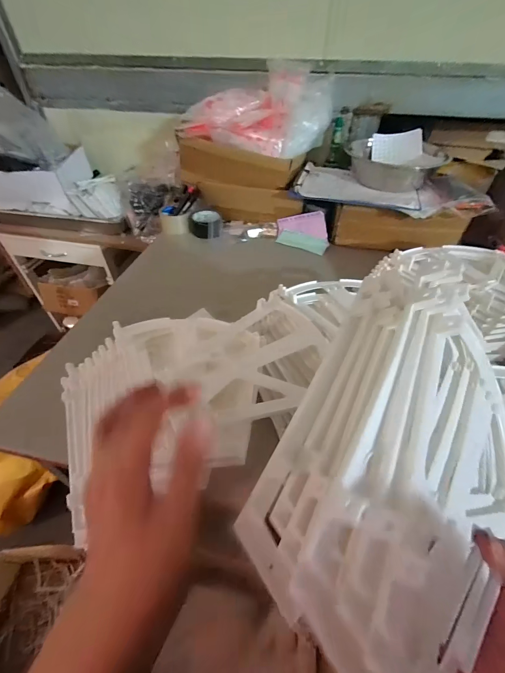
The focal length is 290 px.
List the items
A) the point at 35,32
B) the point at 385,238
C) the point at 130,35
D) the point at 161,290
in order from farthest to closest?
the point at 130,35 > the point at 35,32 > the point at 385,238 > the point at 161,290

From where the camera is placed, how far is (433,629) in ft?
0.629

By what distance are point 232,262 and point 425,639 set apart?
2.274 ft

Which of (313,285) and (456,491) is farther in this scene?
(313,285)

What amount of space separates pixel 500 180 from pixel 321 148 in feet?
1.544

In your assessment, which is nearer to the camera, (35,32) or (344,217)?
(344,217)

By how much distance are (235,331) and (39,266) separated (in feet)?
3.361

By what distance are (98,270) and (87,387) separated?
73.0 centimetres

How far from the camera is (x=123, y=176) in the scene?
0.903 metres

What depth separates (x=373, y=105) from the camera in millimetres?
807

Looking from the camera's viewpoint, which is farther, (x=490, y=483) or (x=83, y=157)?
(x=83, y=157)

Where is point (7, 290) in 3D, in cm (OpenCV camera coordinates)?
(-129.6, -24.5, 155.8)

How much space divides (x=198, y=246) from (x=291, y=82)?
0.504 meters

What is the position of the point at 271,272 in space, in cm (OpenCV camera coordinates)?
(4.6, -15.8, 72.3)

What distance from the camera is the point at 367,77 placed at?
2.607ft

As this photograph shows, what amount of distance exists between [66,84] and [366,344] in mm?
1260

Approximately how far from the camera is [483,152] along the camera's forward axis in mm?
926

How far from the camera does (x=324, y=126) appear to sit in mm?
778

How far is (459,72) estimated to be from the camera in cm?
74.0

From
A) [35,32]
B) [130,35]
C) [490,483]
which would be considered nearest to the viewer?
[490,483]

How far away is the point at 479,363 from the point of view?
0.865 ft

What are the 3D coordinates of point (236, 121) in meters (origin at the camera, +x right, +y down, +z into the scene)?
(-0.039, -0.543, 0.742)

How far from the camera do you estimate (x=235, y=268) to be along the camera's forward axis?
0.734m
